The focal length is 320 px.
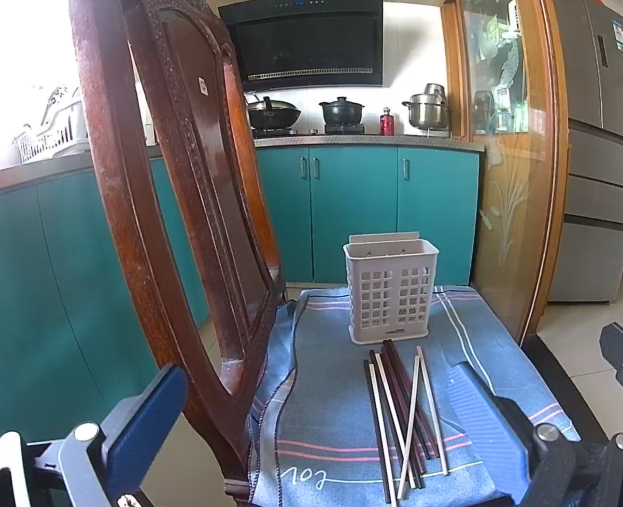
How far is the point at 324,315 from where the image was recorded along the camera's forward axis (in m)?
0.595

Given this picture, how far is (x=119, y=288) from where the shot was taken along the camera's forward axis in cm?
74.3

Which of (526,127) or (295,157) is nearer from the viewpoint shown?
(526,127)

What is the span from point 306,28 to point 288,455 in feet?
6.188

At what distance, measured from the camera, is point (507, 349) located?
0.432 meters

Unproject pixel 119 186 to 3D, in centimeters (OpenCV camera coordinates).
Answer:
(-12.7, -4.7, 18.1)

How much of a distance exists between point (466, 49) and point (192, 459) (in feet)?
7.465

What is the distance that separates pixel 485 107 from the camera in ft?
4.331

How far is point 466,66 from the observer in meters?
1.465

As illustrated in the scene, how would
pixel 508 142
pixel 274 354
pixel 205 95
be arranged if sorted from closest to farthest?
pixel 205 95, pixel 274 354, pixel 508 142

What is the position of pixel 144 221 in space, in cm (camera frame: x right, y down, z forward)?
(-11.5, -2.4, 19.8)

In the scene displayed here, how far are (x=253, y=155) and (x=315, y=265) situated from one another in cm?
115.4

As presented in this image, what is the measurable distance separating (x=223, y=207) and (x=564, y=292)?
1812 mm

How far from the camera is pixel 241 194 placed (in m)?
0.456

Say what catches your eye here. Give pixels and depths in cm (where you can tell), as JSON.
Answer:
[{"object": "glass sliding door", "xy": [506, 149]}, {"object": "blue cloth", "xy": [340, 440], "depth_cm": 32.3}, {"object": "white perforated utensil holder", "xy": [390, 286], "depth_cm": 48.5}, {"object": "fridge", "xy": [594, 160]}]

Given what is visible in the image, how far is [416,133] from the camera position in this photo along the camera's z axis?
5.967 ft

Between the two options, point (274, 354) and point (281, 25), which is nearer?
point (274, 354)

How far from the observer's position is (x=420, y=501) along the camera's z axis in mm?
234
